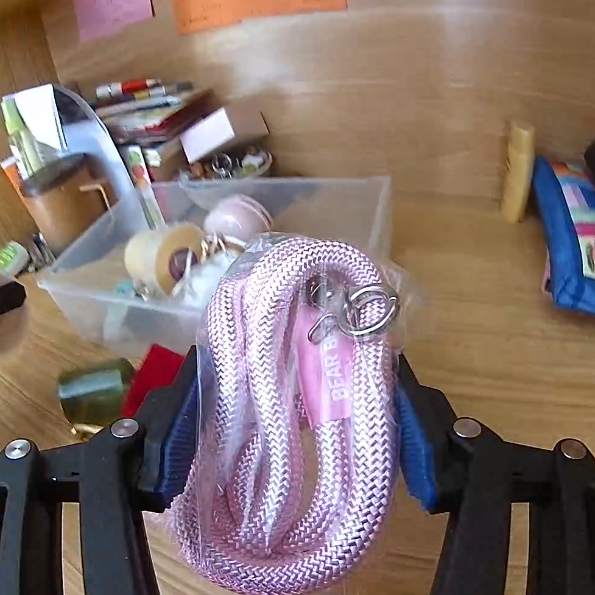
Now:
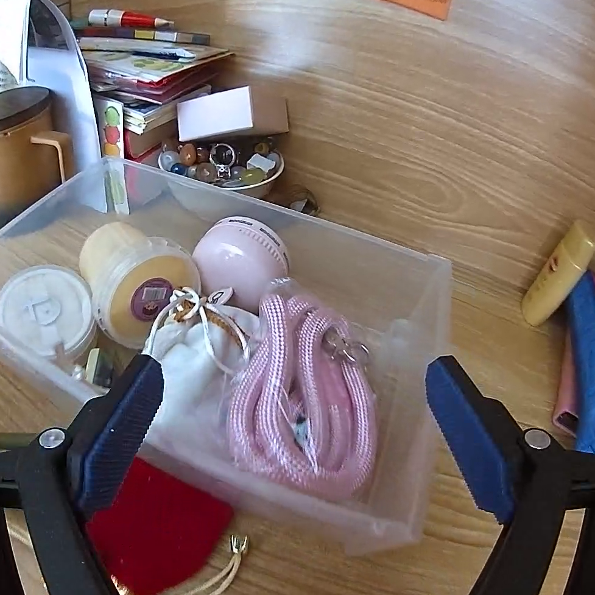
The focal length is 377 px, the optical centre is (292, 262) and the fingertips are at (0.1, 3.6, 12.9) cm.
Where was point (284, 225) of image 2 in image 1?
[265, 191]
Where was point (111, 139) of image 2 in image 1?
[139, 174]
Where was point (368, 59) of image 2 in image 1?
[306, 59]
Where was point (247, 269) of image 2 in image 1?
[241, 228]
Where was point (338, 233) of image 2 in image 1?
[301, 186]
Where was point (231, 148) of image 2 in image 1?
[227, 157]
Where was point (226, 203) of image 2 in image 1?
[224, 191]
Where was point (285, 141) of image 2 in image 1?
[270, 141]
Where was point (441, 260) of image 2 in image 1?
[383, 179]
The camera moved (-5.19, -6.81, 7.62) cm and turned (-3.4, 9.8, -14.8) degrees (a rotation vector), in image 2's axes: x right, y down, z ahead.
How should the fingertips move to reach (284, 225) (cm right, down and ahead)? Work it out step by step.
Match in image 1: (265, 191)
Lens distortion: small
With the camera's turn undone = (265, 191) rotated by (3.4, -9.8, 14.8) degrees = (222, 153)
Shift in y = 153 - 225 = -72 px
Pixels from centre = 153 - 262 = -109 px
Depth = (focal length * move down - pixels from centre * move ahead) / shift = (377 * (-6.81) - (-109) * 7.62) / (-72) = (-2567.37 - (-830.58)) / (-72) = -1736.79 / (-72) = 24.1 cm
Right of the camera = (x - centre x) * depth / focal length = (284 - 292) * 24.1 / 377 = -0.5 cm
Down from the camera = (y - centre y) * depth / focal length = (225 - 262) * 24.1 / 377 = -2.4 cm
From the fingertips = (right, down, depth) - fingertips = (-0.5, -2.4, 24.1) - (0.1, 3.6, 12.9) = (-0.6, -6.0, 11.2) cm
Would closing now pinch that exact spot? no
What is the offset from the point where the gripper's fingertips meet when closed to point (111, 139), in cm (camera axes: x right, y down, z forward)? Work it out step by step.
Match in image 1: (139, 174)
Lens distortion: large, but it has little effect on this depth
With the camera's turn undone = (139, 174) rotated by (3.4, -9.8, 14.8) degrees = (89, 92)
Shift in y = 92 - 139 = -47 px
Pixels from centre = 92 - 262 = -170 px
Depth = (focal length * move down - pixels from centre * move ahead) / shift = (377 * (-6.81) - (-170) * 7.62) / (-47) = (-2567.37 - (-1295.4)) / (-47) = -1271.97 / (-47) = 27.1 cm
Right of the camera ~ -14.8 cm
Down from the camera ~ -10.0 cm
From the fingertips = (right, down, depth) - fingertips = (-14.8, -10.0, 27.1) - (0.1, 3.6, 12.9) = (-14.9, -13.6, 14.2) cm
Would closing now pinch that exact spot? no
